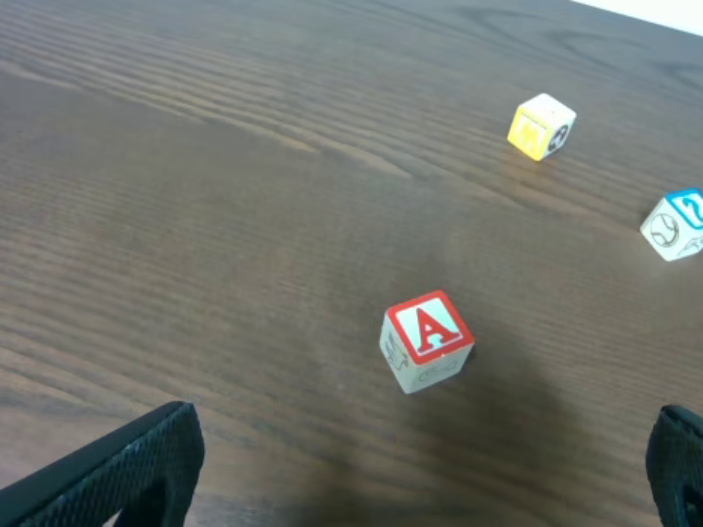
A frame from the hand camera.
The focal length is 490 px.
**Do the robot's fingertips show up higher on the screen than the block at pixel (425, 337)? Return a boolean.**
false

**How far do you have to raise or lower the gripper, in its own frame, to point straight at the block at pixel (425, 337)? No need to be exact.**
down 2 in

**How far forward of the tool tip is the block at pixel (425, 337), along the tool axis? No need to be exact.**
4 in

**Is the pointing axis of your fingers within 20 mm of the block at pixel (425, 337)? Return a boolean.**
false

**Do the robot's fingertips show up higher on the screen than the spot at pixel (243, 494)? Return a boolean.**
true

